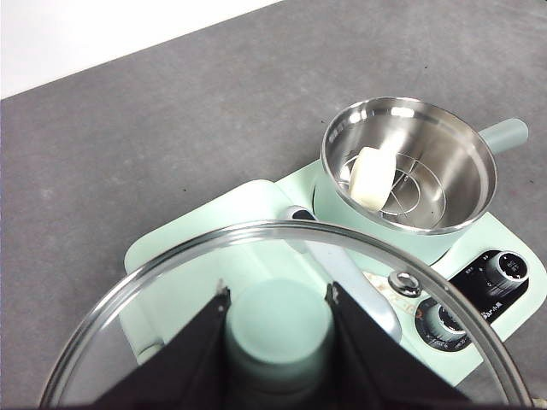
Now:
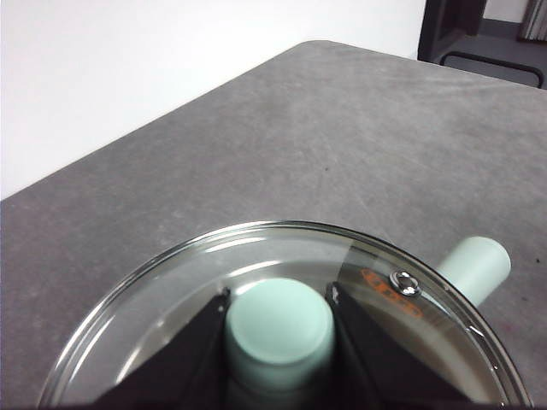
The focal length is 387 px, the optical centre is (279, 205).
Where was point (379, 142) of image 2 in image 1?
[472, 56]
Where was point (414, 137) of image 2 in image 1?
[500, 60]
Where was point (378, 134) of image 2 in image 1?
[473, 50]
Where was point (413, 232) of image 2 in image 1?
[474, 126]
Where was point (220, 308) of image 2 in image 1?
on the gripper
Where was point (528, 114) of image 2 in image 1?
out of view
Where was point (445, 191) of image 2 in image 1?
[508, 105]
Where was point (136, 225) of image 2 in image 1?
[283, 73]
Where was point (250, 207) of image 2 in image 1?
[363, 81]
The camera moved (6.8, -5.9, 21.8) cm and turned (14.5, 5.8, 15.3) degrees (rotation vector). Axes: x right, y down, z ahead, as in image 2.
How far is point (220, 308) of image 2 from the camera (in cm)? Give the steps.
Same point in image 1: it moves with the camera, so can't triangulate
Estimated depth ≈ 11.1 cm
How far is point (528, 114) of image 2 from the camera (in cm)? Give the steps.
Same point in image 1: out of view, so can't triangulate
Estimated depth ≈ 57.1 cm
